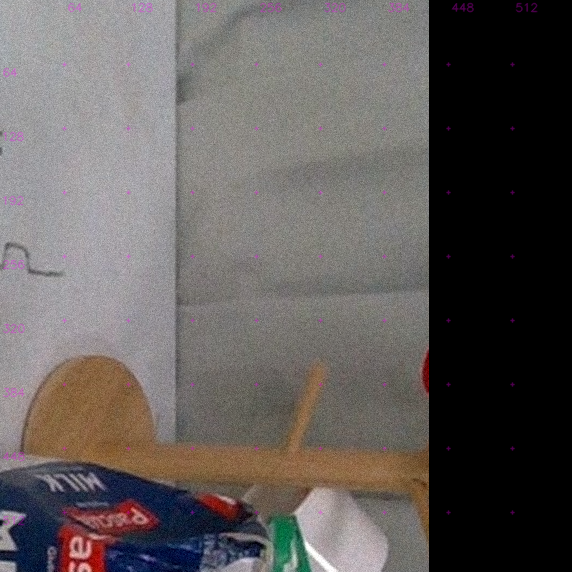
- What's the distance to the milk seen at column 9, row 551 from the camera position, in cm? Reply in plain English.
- The camera depth at the milk seen at column 9, row 551 is 27.9 centimetres.
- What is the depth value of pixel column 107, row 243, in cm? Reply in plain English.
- The image puts pixel column 107, row 243 at a depth of 56.6 centimetres.
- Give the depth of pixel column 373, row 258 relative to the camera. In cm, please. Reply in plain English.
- The estimated depth of pixel column 373, row 258 from the camera is 54.0 centimetres.
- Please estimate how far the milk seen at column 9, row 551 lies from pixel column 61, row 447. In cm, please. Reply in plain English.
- Straight-line distance, the milk seen at column 9, row 551 to pixel column 61, row 447: 21.2 centimetres.
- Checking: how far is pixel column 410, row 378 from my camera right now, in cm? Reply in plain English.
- Pixel column 410, row 378 appears at a camera distance of 50.8 centimetres.
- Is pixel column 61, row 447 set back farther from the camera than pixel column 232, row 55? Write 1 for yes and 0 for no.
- 0
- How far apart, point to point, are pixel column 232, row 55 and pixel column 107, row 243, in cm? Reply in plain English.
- The vector from pixel column 232, row 55 to pixel column 107, row 243 has a length of 16.5 centimetres.
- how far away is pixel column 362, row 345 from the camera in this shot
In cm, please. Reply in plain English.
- Seen from the camera, pixel column 362, row 345 lies at a depth of 52.7 centimetres.
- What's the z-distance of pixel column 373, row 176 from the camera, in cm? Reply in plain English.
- Pixel column 373, row 176 has a depth from the camera of 54.4 centimetres.
